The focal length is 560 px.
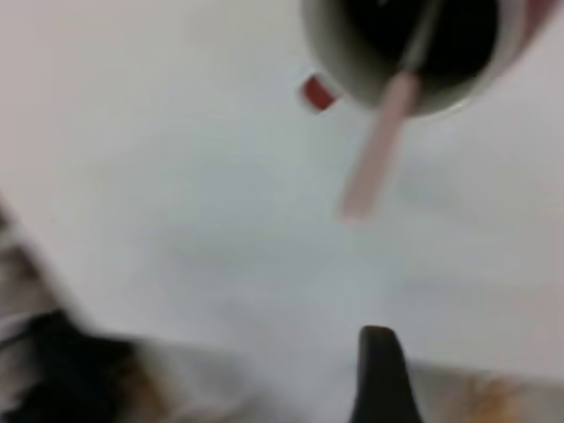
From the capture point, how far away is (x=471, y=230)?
37.6 centimetres

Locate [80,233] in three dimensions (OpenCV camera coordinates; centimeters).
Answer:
(-23.5, 2.6, 65.1)

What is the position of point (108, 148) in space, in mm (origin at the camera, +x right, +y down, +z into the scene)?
(-163, -59, 524)

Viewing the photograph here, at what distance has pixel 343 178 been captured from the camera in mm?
405

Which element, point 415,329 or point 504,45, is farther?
point 415,329

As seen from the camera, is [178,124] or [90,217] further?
[90,217]

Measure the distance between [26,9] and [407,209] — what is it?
0.35 meters

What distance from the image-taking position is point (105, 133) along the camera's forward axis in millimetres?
512

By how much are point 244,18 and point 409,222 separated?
18.0 cm

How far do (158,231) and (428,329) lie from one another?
0.28 metres

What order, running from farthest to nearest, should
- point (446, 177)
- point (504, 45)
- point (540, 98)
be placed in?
point (446, 177)
point (540, 98)
point (504, 45)

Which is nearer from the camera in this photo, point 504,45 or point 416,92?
point 504,45

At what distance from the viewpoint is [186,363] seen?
27.46 inches

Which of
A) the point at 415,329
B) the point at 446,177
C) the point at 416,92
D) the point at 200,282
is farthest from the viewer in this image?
the point at 200,282

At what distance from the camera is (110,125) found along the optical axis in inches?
19.76

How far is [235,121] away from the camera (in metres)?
0.43

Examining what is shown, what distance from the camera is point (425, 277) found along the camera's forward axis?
421 millimetres

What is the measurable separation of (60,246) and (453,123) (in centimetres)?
52.8

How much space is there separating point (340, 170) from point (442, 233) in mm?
84

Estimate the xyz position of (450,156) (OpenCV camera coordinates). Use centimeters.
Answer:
(10.6, -3.5, 35.4)

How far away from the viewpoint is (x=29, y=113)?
560 millimetres

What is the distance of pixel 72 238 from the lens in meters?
0.67

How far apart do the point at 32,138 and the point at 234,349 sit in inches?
12.26
